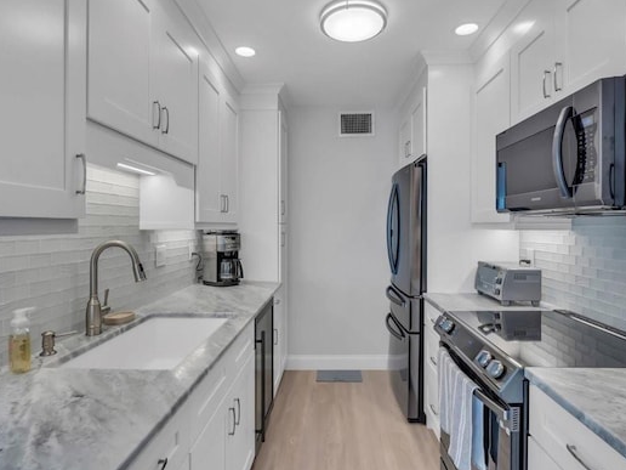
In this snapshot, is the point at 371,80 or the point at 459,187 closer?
the point at 459,187

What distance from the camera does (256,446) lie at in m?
2.24

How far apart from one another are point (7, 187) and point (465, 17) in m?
2.28

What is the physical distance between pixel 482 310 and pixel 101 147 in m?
1.97

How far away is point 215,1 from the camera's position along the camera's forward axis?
1993 mm

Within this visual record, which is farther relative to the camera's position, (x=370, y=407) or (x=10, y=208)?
(x=370, y=407)

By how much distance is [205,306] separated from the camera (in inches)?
84.8

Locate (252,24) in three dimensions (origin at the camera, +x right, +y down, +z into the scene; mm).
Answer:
(-348, -1224, 2217)

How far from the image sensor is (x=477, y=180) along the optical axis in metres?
2.47

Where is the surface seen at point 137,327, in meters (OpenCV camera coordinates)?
(-0.81, 0.43, 1.81)

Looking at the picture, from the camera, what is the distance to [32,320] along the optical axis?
1.36 metres

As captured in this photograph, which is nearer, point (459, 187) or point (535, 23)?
point (535, 23)

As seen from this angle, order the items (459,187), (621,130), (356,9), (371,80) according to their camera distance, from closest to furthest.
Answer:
(621,130)
(356,9)
(459,187)
(371,80)

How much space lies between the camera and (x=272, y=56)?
8.59ft

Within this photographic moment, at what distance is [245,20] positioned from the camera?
2.17 m

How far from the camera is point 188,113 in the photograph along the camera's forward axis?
2.01 metres

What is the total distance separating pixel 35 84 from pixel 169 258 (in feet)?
5.27

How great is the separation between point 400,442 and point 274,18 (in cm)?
270

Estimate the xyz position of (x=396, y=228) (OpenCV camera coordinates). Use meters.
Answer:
(0.64, -0.05, 2.93)

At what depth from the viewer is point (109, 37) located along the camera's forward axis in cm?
128

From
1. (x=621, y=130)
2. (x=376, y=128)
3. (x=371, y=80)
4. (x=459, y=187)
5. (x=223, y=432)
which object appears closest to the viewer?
(x=621, y=130)

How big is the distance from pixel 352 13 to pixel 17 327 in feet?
6.44

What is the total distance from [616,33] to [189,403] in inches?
71.6
